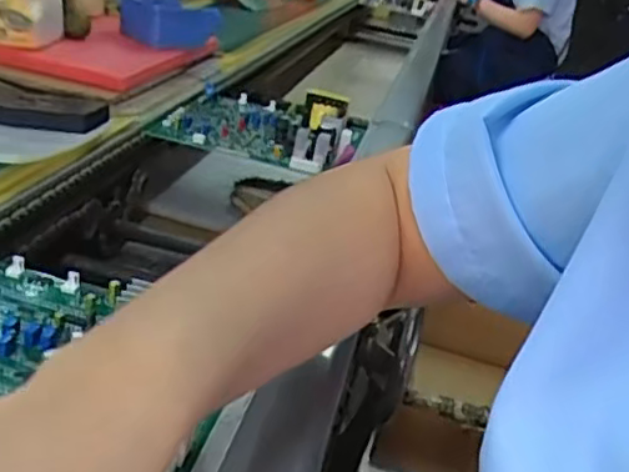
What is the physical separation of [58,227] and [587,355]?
433 mm

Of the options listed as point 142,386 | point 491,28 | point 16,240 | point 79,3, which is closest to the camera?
point 142,386

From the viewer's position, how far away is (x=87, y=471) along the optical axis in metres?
0.17

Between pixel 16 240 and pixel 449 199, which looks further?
pixel 16 240

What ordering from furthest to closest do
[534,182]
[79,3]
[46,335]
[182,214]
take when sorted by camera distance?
[79,3], [182,214], [46,335], [534,182]

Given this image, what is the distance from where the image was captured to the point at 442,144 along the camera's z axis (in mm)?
306

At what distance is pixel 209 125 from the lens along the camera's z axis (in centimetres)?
73.7

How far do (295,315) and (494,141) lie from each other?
0.10 metres

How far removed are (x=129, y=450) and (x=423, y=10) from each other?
76.97 inches

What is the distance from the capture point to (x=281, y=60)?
1.20m

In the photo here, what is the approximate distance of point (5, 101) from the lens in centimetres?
61.6

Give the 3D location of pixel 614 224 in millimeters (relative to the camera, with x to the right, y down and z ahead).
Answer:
(89, -4, 227)

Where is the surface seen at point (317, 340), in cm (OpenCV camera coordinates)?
(0.1, 4.2, 30.1)

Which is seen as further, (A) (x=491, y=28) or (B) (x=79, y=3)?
(A) (x=491, y=28)

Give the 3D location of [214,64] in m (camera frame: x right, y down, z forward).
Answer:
(-0.130, -0.222, 0.964)

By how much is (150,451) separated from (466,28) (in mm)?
2645

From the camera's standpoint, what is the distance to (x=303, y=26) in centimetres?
142.0

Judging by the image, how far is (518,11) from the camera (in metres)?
2.36

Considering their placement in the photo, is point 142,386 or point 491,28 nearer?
point 142,386

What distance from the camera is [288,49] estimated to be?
122.9cm

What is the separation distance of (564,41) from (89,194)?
90.28 inches

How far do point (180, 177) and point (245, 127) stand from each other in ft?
0.48

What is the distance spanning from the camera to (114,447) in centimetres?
17.6
